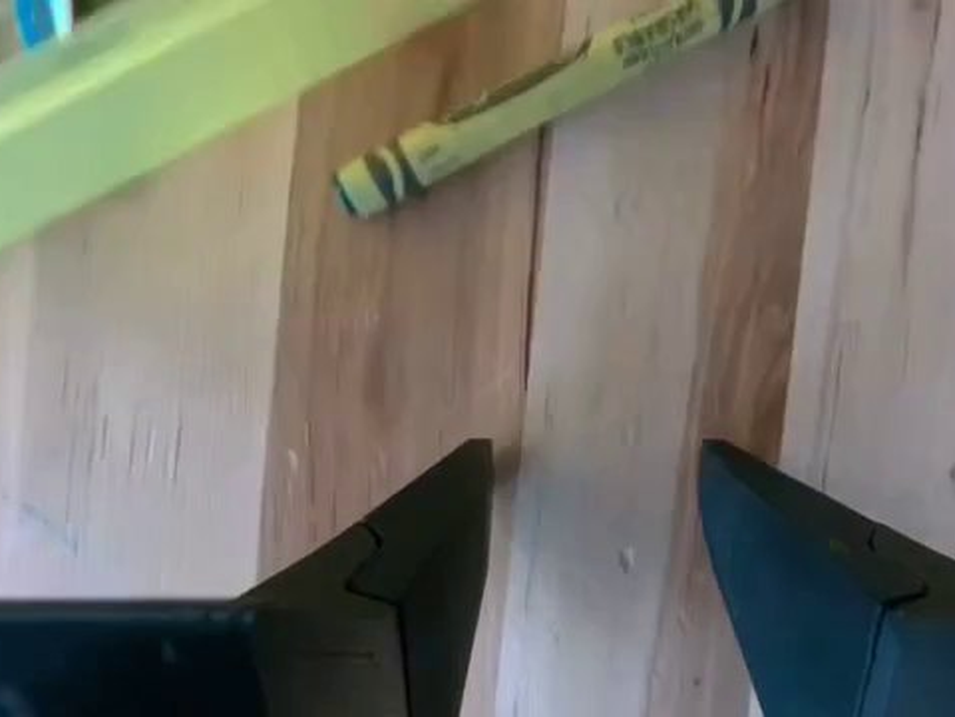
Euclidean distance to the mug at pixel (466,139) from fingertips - no mug in this image
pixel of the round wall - no round wall visible
